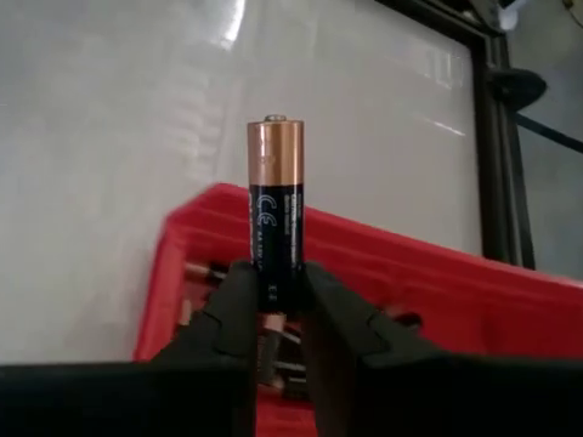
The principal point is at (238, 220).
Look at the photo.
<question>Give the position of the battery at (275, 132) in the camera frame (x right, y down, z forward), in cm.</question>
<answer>(0.9, -2.0, 9.4)</answer>
